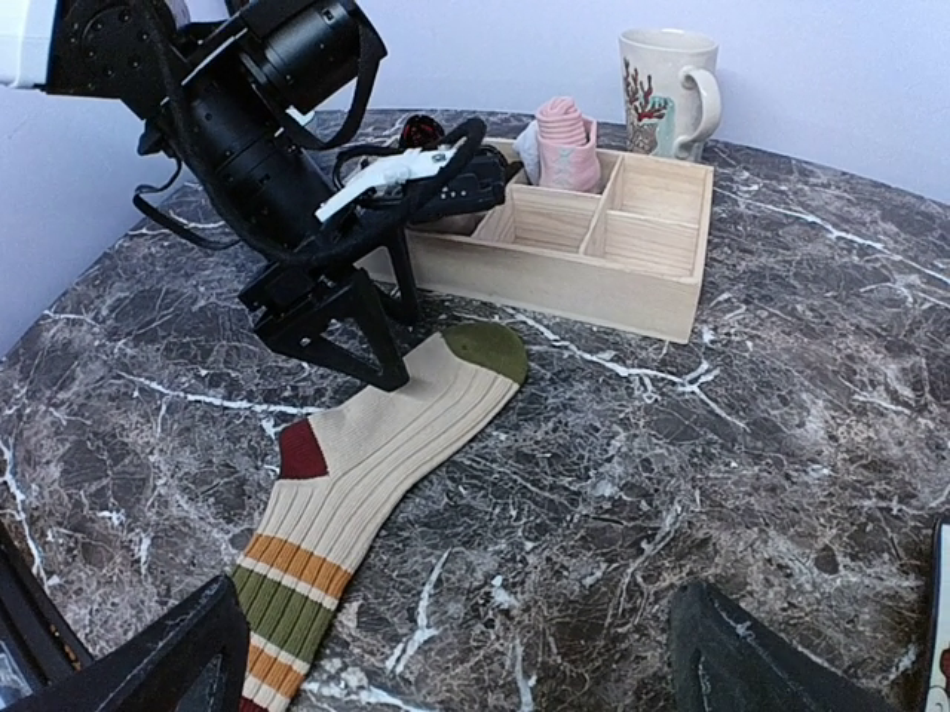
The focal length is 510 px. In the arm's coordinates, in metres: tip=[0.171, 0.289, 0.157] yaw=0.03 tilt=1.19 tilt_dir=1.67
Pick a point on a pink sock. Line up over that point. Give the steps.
Pink sock: at (566, 134)
Spot straight below the gripper: (514, 683)
Offset right in the picture ≈ 0.068 m
Offset up in the picture ≈ 0.325 m
Picture right, in the arm's axes = (cos(yaw), sin(yaw)) = (cos(0.03), sin(0.03)) = (1.000, 0.030)
Picture up, in the arm's axes = (-sin(yaw), cos(yaw)) = (-0.030, 1.000)
Move = offset right · picture right + offset up · picture up = 0.068 · (1.000, 0.030) + 0.325 · (-0.030, 1.000) = (0.058, 0.327) m
New position = tip + move = (0.171, 0.289) + (0.058, 0.327) = (0.229, 0.616) m
Distance to move = √(0.058² + 0.327²) = 0.332 m
Lined up already (within 0.02 m)? 0.332 ≥ 0.02, so no
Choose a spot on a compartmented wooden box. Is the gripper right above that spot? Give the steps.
Compartmented wooden box: at (591, 267)
Spot straight below the gripper: (514, 683)
Offset right in the picture ≈ 0.066 m
Offset up in the picture ≈ 0.224 m
Picture right, in the arm's axes = (cos(yaw), sin(yaw)) = (cos(0.03), sin(0.03)) = (1.000, 0.030)
Picture up, in the arm's axes = (-sin(yaw), cos(yaw)) = (-0.030, 1.000)
Move = offset right · picture right + offset up · picture up = 0.066 · (1.000, 0.030) + 0.224 · (-0.030, 1.000) = (0.059, 0.226) m
New position = tip + move = (0.171, 0.289) + (0.059, 0.226) = (0.230, 0.515) m
Distance to move = √(0.059² + 0.226²) = 0.234 m
Lined up (within 0.02 m)? 0.234 ≥ 0.02, so no
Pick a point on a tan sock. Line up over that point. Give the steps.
Tan sock: at (351, 459)
Spot straight below the gripper: (514, 683)
Offset right in the picture ≈ -0.088 m
Offset up in the picture ≈ 0.126 m
Picture right, in the arm's axes = (cos(yaw), sin(yaw)) = (cos(0.03), sin(0.03)) = (1.000, 0.030)
Picture up, in the arm's axes = (-sin(yaw), cos(yaw)) = (-0.030, 1.000)
Move = offset right · picture right + offset up · picture up = -0.088 · (1.000, 0.030) + 0.126 · (-0.030, 1.000) = (-0.092, 0.123) m
New position = tip + move = (0.171, 0.289) + (-0.092, 0.123) = (0.079, 0.412) m
Distance to move = √((-0.092)² + 0.123²) = 0.154 m
Lined up already (within 0.02 m)? 0.154 ≥ 0.02, so no
